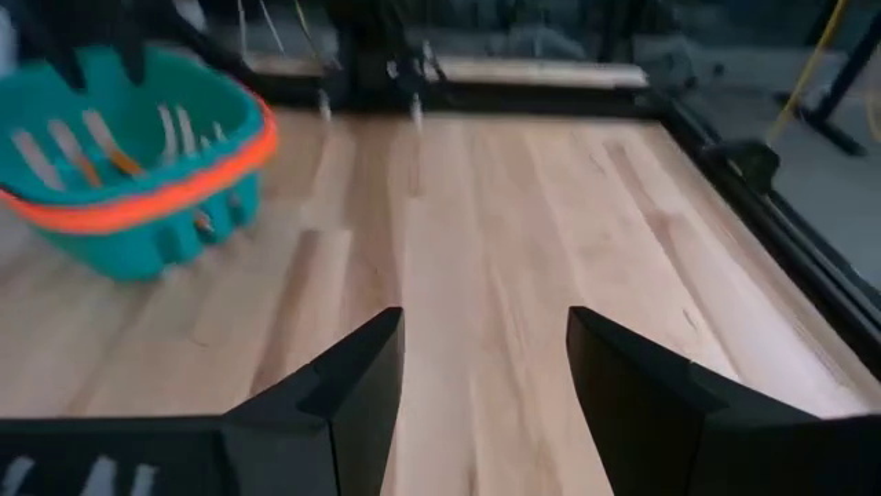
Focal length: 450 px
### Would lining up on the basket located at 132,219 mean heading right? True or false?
False

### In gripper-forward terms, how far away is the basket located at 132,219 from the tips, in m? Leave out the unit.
0.142

